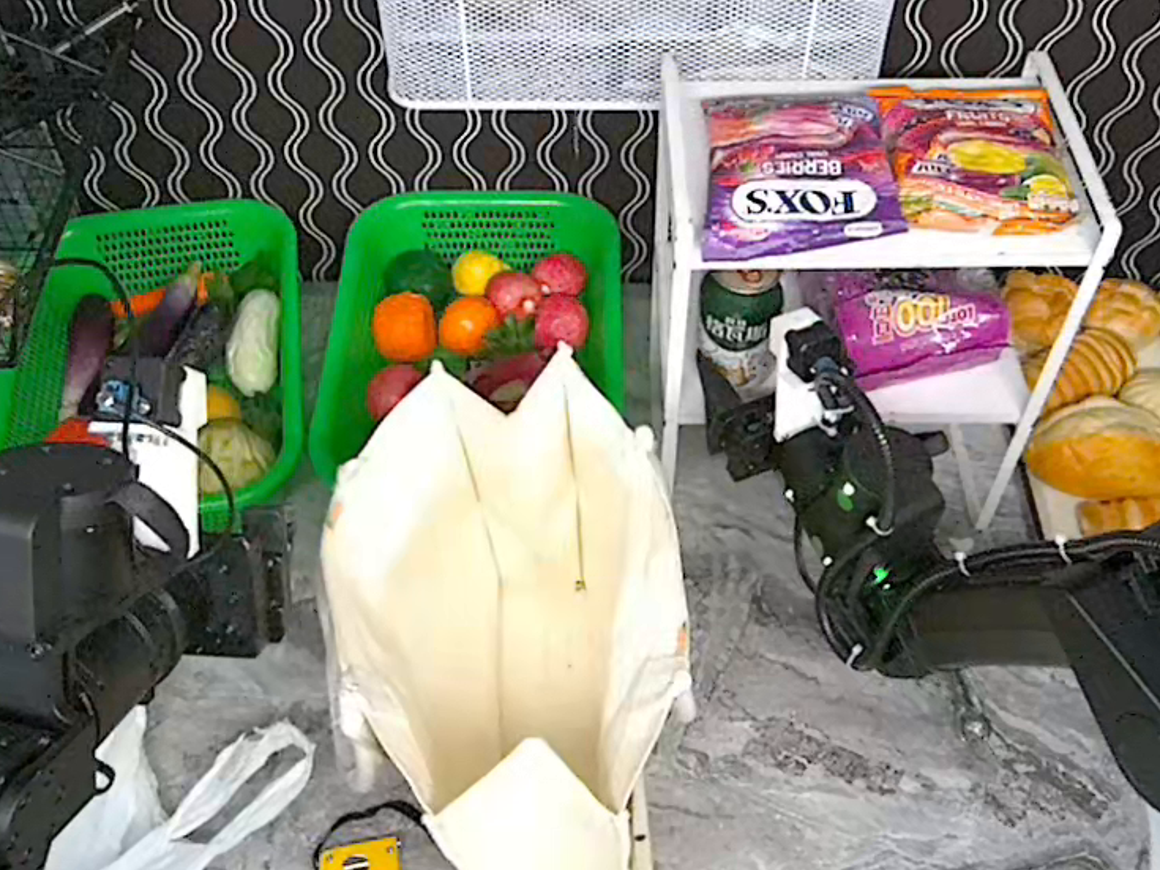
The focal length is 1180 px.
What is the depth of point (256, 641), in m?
0.567
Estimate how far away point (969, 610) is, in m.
0.710
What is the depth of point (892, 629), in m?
0.748
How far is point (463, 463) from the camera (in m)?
0.868
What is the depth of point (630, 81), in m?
0.921
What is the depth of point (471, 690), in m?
0.921
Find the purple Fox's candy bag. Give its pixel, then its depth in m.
(775, 172), 0.795 m
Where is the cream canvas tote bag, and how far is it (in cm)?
(502, 602), 98.9 cm
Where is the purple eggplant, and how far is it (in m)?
(95, 326), 1.163 m
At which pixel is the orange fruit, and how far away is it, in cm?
(406, 327), 112.8 cm
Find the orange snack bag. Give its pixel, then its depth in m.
(991, 163), 0.800 m
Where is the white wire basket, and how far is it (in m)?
(464, 7), 0.866 m
